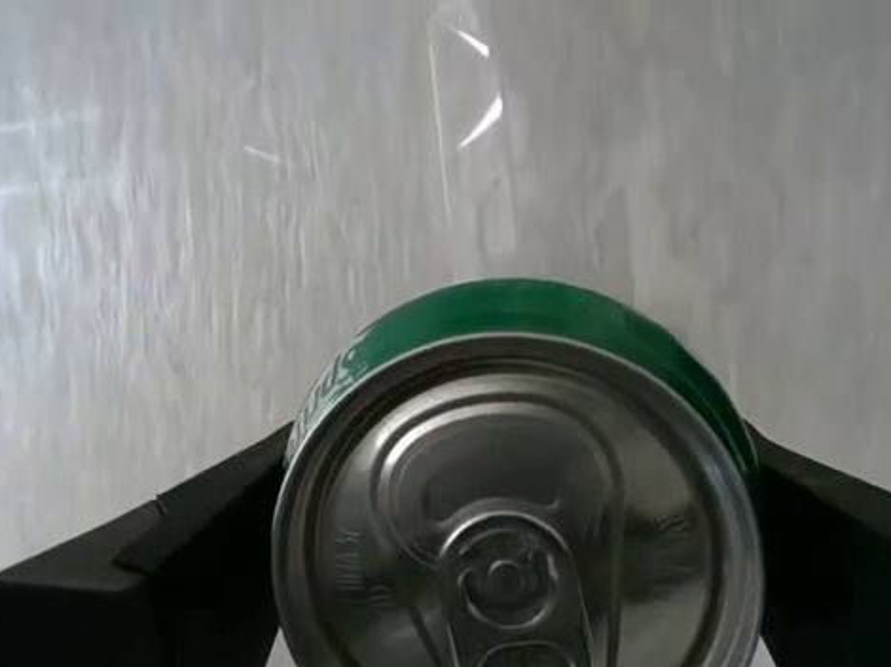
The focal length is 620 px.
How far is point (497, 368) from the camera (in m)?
0.07
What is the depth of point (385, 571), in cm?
7.7
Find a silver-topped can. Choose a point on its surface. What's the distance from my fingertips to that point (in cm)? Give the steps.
Where the fingertips would meet: pixel (518, 454), depth ≈ 11.0 cm
Silver-topped can: pixel (518, 539), depth ≈ 7.3 cm
Forward = object depth − fingertip depth = 7.3 − 11.0 = -3.7 cm
Right of the fingertips ≈ -0.3 cm
Down from the fingertips ≈ 0.4 cm
Total distance = √(forward² + right² + down²) = √((-3.7)² + (-0.3)² + 0.4²) = 3.7 cm
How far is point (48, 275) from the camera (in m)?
0.22
